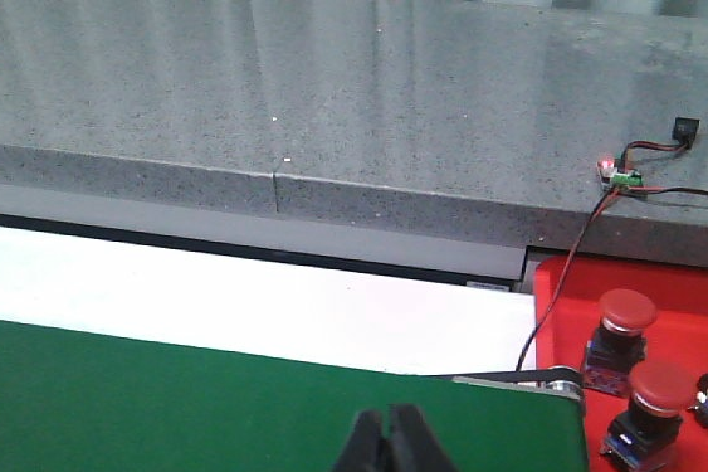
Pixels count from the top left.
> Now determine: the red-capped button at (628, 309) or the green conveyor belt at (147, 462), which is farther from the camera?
The red-capped button.
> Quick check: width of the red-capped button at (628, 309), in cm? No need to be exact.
4 cm.
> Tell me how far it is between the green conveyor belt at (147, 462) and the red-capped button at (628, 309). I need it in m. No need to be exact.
0.31 m.
